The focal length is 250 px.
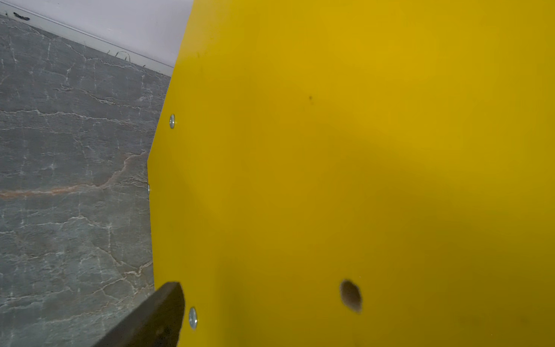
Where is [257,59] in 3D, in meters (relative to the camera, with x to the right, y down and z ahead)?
(-0.007, -0.039, 0.090)

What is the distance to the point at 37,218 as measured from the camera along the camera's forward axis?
254 millimetres

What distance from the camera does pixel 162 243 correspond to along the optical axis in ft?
0.765

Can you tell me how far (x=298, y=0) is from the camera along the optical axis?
0.231ft

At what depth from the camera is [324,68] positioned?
0.204 feet

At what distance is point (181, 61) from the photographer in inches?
7.01

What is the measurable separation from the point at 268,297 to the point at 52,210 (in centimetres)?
27.3

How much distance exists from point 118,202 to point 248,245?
0.250m

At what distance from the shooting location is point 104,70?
13.33 inches

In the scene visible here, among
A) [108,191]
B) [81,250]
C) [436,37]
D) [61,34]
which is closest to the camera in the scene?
[436,37]

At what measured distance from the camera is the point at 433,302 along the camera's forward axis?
0.043 m

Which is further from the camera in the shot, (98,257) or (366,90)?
(98,257)

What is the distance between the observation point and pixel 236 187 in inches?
4.17

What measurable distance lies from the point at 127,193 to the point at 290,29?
0.943ft

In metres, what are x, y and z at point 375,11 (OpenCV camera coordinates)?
(0.021, -0.032, 0.049)

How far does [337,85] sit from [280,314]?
0.065m

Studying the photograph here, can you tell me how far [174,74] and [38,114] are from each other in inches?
7.75

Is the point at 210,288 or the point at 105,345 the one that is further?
the point at 210,288

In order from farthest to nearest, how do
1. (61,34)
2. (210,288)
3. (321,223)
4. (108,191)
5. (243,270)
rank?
(61,34) → (108,191) → (210,288) → (243,270) → (321,223)

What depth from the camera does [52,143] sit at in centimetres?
28.2

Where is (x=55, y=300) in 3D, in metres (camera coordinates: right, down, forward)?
(-0.189, 0.100, 0.241)

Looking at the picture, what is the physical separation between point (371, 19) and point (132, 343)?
9.7cm

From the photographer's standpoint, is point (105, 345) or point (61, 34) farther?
point (61, 34)
